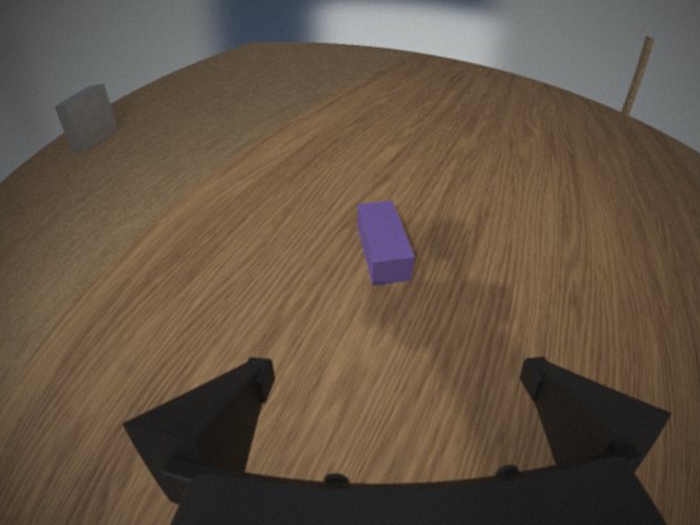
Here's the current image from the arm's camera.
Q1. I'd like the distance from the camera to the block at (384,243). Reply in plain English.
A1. It's roughly 36.8 cm from the lens.

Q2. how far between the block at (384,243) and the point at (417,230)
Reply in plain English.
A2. roughly 9.4 cm

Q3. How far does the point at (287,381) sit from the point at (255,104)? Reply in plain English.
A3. They're about 273.5 cm apart.

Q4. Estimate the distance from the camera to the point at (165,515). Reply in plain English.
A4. 20.5 cm.

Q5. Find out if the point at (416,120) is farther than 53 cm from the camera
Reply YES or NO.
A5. YES.

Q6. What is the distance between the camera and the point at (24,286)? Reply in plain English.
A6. Roughly 121.0 cm.

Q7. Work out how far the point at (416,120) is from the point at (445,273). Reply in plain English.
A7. Around 45.7 cm.

